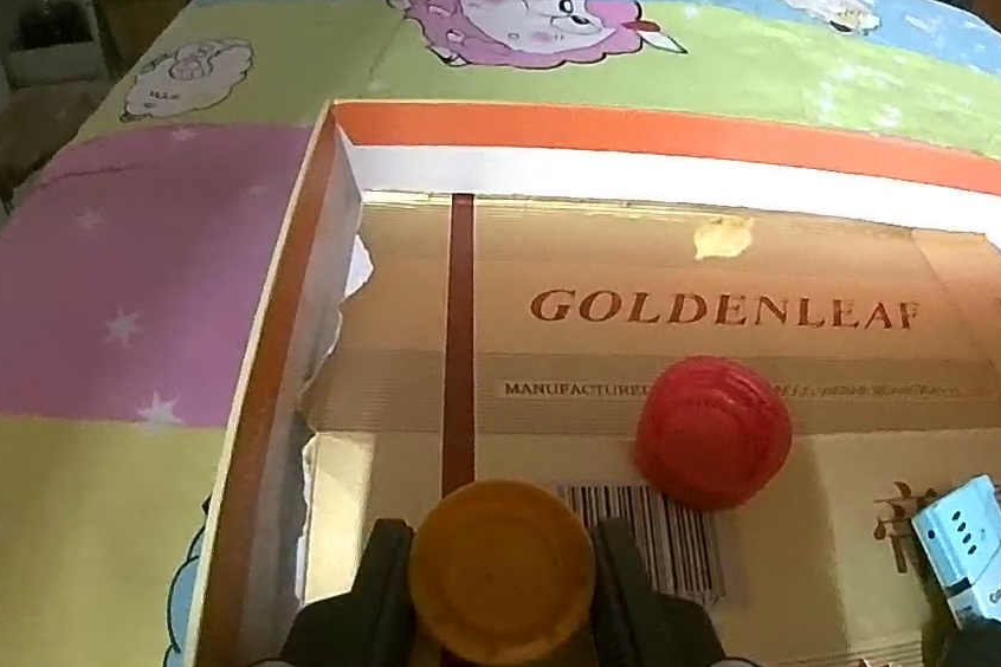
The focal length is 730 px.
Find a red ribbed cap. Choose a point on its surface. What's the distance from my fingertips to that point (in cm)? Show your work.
Where the fingertips would meet: at (504, 541), depth ~ 13.1 cm
Red ribbed cap: at (712, 432), depth ~ 13.5 cm
Forward = object depth - fingertip depth = 13.5 - 13.1 = 0.4 cm
Right of the fingertips ~ 4.0 cm
Down from the fingertips ~ -2.0 cm
Total distance = sqrt(forward**2 + right**2 + down**2) = sqrt(0.4**2 + 4.0**2 + (-2.0)**2) = 4.5 cm
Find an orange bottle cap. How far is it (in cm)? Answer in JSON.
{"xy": [503, 574], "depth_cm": 10.8}
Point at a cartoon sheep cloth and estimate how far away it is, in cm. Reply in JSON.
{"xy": [89, 296], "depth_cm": 17.4}
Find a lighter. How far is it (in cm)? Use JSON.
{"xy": [982, 562], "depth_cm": 11.7}
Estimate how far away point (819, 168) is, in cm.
19.8
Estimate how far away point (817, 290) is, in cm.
18.9
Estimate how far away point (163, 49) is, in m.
0.283
